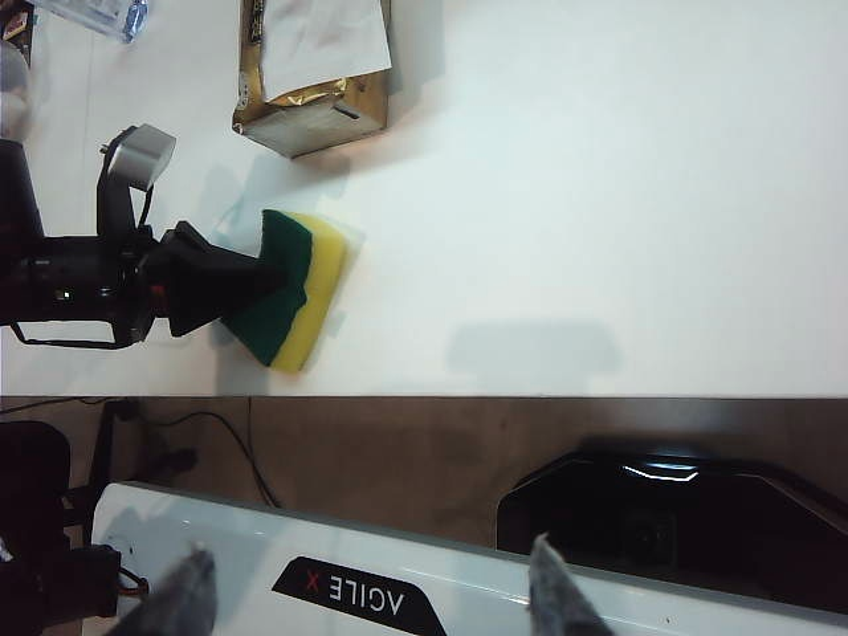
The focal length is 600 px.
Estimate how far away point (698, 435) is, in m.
0.937
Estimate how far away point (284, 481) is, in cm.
148.0
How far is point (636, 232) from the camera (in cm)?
29.5
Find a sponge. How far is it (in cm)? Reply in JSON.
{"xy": [298, 293], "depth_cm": 41.1}
